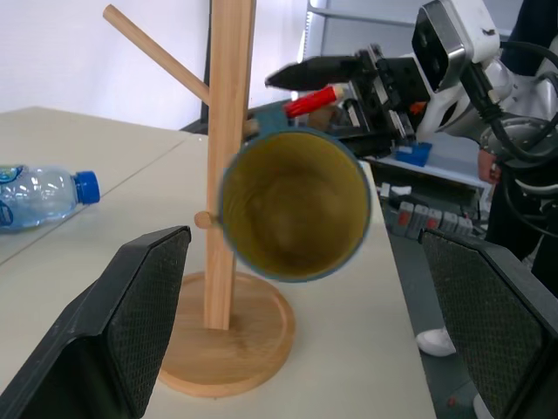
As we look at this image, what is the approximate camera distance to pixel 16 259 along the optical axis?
337 mm

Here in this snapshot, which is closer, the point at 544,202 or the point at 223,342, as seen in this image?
the point at 223,342

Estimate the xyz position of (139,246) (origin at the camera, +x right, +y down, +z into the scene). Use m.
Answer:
(-0.031, 0.008, 0.076)

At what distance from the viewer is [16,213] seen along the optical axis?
1.154 feet

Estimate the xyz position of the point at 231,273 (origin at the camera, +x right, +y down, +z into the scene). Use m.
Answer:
(-0.034, 0.046, 0.251)

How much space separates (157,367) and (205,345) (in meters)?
0.201

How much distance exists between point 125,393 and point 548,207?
40.0 cm

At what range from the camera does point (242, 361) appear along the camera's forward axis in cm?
25.4

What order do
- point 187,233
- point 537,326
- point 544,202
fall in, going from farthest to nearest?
point 544,202
point 187,233
point 537,326

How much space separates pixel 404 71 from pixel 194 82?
15.5 centimetres

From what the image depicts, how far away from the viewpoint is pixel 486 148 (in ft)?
1.028

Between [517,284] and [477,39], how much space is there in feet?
0.680

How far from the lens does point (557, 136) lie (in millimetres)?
278

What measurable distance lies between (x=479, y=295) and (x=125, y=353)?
7.2 cm

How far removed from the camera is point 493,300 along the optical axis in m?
0.069

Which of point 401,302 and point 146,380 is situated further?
point 401,302

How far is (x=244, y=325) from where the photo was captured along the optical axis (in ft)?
0.939

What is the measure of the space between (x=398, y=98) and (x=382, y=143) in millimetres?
34

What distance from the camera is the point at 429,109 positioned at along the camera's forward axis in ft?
0.852

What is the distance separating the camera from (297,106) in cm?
20.6

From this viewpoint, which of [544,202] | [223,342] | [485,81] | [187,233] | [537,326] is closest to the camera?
[537,326]

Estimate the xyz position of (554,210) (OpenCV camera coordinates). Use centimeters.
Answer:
(26.8, 0.0, 33.0)
